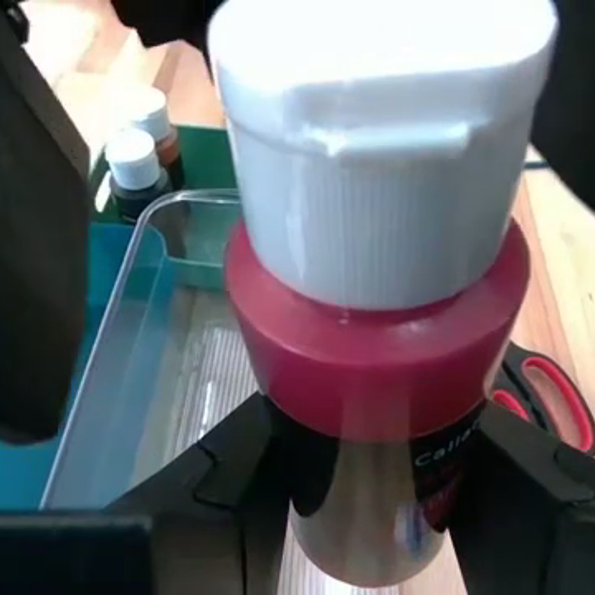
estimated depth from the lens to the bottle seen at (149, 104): 31.3 cm
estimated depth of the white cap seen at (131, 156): 28.6 cm
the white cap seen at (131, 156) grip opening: 2.5 cm
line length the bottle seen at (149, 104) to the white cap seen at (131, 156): 4.6 cm
